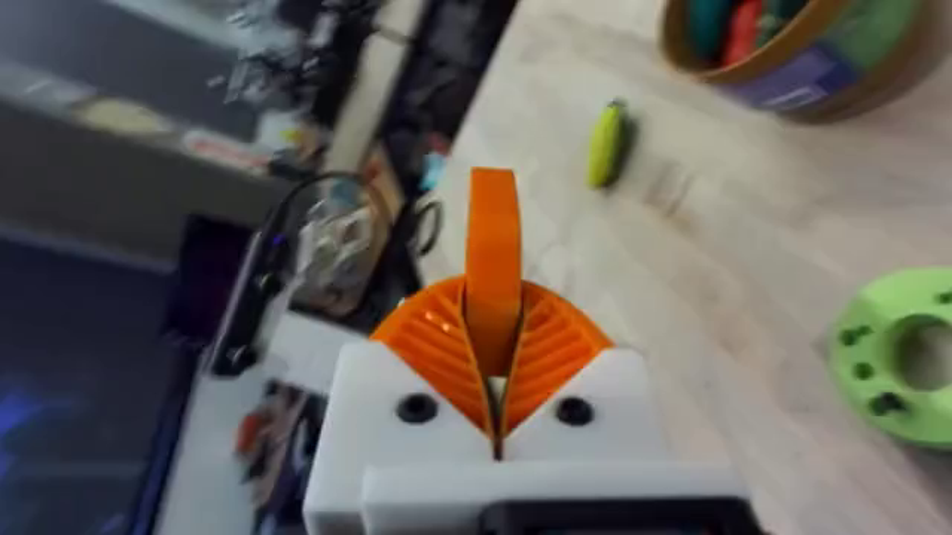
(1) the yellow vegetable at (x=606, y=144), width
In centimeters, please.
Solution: Around 4.4 cm
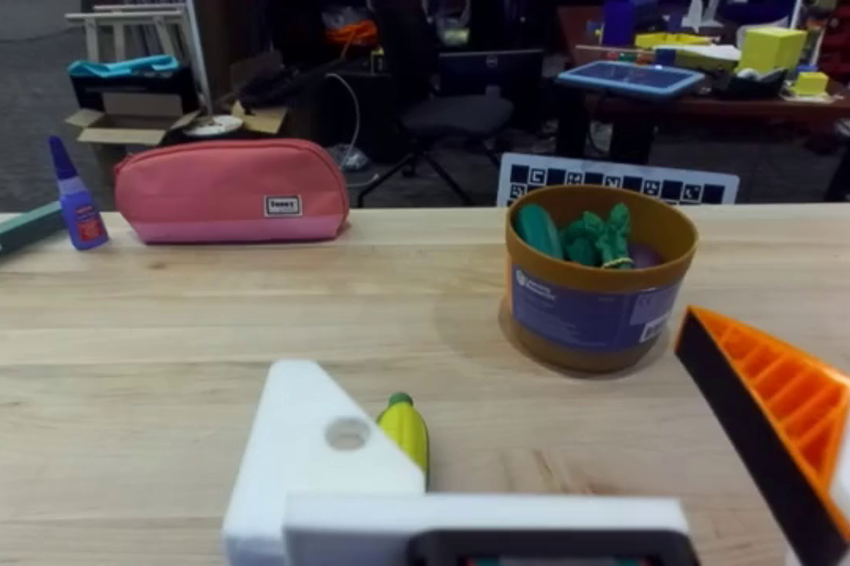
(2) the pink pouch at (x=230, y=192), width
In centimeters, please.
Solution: Around 10.9 cm
